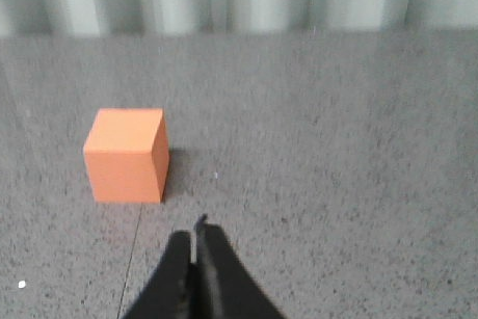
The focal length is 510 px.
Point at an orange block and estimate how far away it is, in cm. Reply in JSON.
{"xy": [125, 149], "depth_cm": 42.5}
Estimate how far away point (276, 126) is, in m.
0.534
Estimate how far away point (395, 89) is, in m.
0.576
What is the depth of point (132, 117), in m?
0.460
